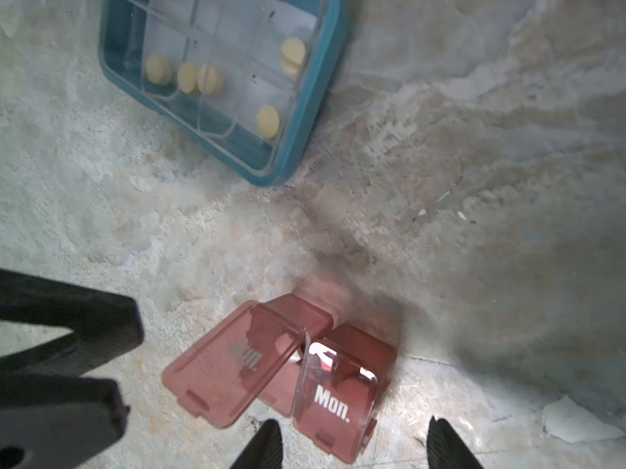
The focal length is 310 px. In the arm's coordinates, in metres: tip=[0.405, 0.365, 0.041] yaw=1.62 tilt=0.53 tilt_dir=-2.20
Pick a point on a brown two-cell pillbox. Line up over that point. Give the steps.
Brown two-cell pillbox: at (320, 369)
Spot straight below the gripper: (356, 421)
Gap right in the image ≈ -0.014 m
Gap up in the image ≈ 0.015 m
Image right, in the arm's axes = (cos(yaw), sin(yaw)) = (cos(1.62), sin(1.62)) = (-0.049, 0.999)
Image up, in the arm's axes = (-sin(yaw), cos(yaw)) = (-0.999, -0.049)
Move = gap right × image right + gap up × image up = -0.014 × (-0.049, 0.999) + 0.015 × (-0.999, -0.049) = (-0.014, -0.015) m
New position = tip + move = (0.405, 0.365) + (-0.014, -0.015) = (0.391, 0.350) m
Distance to move = √((-0.014)² + (-0.015)²) = 0.021 m
Lined up to begin with (within 0.02 m)? 0.021 ≥ 0.02, so no
